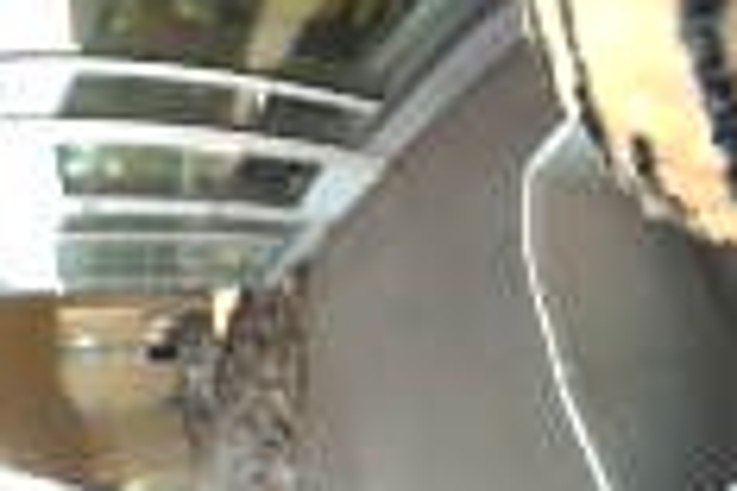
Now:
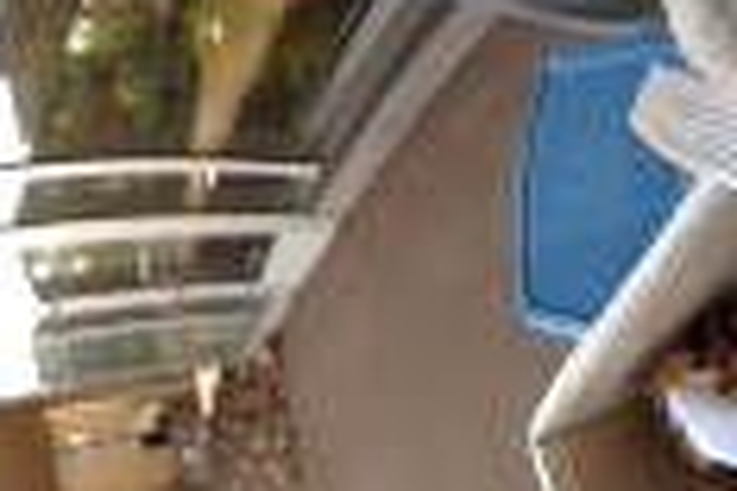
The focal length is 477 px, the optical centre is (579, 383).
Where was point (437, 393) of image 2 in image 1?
[460, 344]
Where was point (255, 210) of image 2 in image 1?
[304, 137]
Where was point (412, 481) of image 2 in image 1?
[419, 427]
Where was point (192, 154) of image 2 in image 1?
[246, 71]
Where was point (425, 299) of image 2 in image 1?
[462, 250]
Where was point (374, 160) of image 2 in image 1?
[434, 105]
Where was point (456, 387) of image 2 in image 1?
[480, 340]
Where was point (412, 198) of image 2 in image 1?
[464, 149]
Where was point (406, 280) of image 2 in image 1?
[445, 229]
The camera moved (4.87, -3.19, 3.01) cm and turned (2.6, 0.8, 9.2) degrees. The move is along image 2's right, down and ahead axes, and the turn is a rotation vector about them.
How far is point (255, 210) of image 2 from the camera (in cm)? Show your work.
In image 1: (304, 137)
Lens distortion: too large to triangulate
Estimated depth ~ 212.0 cm
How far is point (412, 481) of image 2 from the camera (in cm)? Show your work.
In image 1: (419, 427)
Lens distortion: small
Corrected for the turn = (419, 427) rotated by (-2.6, -0.8, -9.2) degrees = (421, 475)
Parallax in x = 421 - 412 = 9 px, too small to triangulate
Estimated depth ~ 226.3 cm
